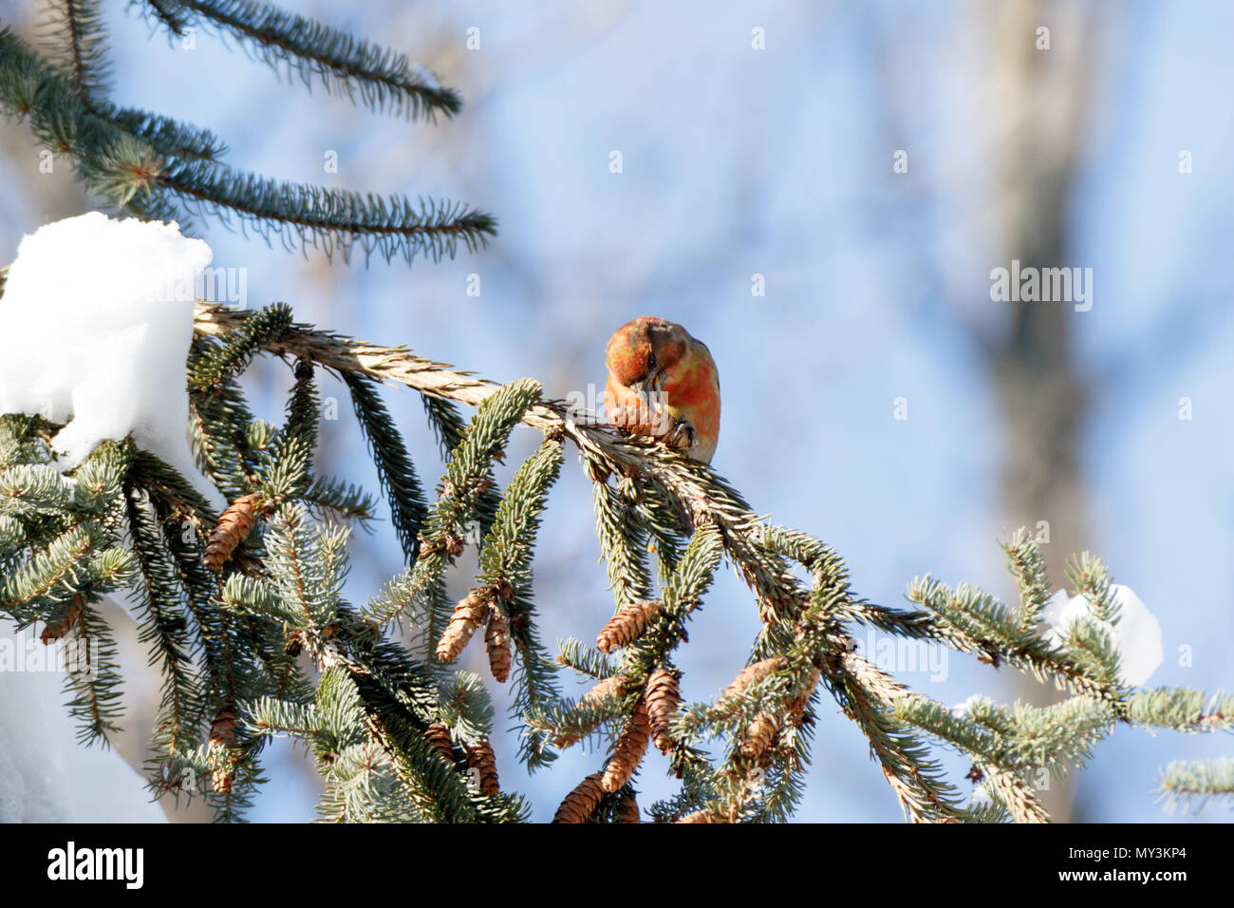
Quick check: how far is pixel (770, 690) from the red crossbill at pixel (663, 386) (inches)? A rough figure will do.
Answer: They're about 11 inches apart.
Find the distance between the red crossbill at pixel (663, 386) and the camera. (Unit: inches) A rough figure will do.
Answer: 34 inches or so.
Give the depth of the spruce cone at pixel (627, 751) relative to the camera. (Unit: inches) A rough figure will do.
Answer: I'd say 25 inches.
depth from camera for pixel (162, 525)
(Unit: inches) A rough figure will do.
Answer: Roughly 30 inches.
